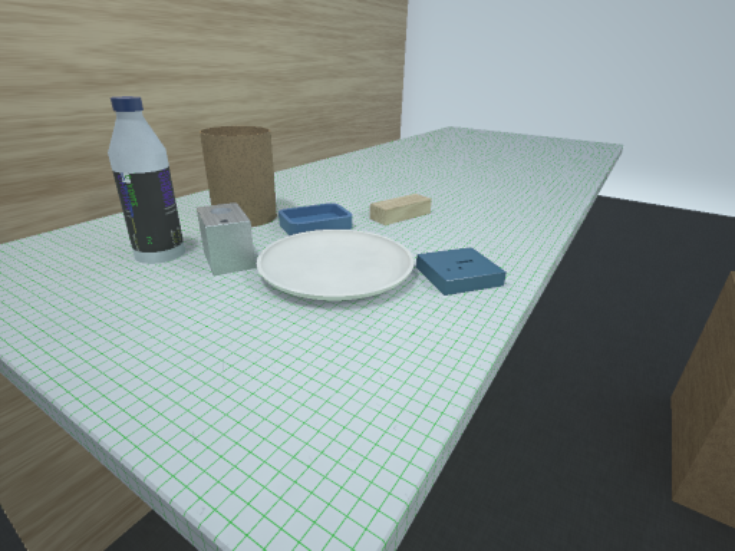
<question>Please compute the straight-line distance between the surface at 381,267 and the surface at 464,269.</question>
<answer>10.1 cm</answer>
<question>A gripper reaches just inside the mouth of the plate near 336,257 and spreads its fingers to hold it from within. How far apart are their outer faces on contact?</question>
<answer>17.8 cm</answer>
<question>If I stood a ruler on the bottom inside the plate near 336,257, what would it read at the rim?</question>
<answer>1.4 cm</answer>
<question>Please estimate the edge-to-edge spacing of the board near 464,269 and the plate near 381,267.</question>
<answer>0.6 cm</answer>
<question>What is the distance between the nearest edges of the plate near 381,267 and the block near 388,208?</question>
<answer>7.5 cm</answer>
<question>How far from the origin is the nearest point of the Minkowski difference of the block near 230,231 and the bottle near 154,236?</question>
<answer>2.4 cm</answer>
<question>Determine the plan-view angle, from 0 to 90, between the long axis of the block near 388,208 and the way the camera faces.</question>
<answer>51°</answer>
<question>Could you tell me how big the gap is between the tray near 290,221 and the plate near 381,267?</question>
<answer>2.0 cm</answer>
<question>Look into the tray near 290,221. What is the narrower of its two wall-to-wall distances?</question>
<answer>6.2 cm</answer>
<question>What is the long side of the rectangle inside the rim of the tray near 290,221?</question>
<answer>8.7 cm</answer>
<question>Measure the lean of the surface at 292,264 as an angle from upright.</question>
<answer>89°</answer>
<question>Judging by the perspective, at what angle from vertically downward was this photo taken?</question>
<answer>63°</answer>
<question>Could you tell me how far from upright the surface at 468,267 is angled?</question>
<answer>89°</answer>
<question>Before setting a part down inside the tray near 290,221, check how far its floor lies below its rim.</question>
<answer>1.5 cm</answer>
